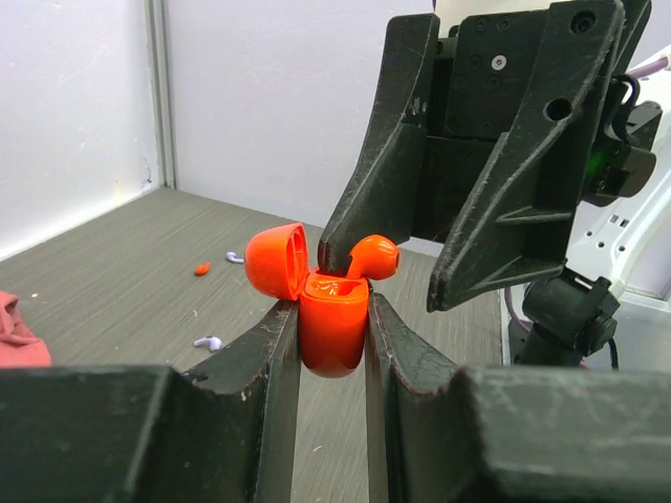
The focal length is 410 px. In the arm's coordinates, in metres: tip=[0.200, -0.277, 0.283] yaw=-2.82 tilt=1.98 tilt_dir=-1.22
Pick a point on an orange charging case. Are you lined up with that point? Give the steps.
Orange charging case: pixel (332, 330)
Spot straight below the gripper: (329, 299)
Error right in the image ~ 0.000 m
Error up in the image ~ -0.031 m
Image right, in the arm's axes = (cos(yaw), sin(yaw)) = (cos(-2.82), sin(-2.82)) = (-0.949, -0.316)
Image up, in the arm's axes = (-sin(yaw), cos(yaw)) = (0.316, -0.949)
Move = error right * image right + error up * image up = 0.000 * (-0.949, -0.316) + (-0.031) * (0.316, -0.949) = (-0.010, 0.029) m
Goal = tip + move = (0.200, -0.277) + (-0.010, 0.029) = (0.190, -0.248) m
Distance to move = sqrt((-0.010)**2 + 0.029**2) = 0.031 m
Lined up (within 0.02 m)? 0.031 >= 0.02, so no
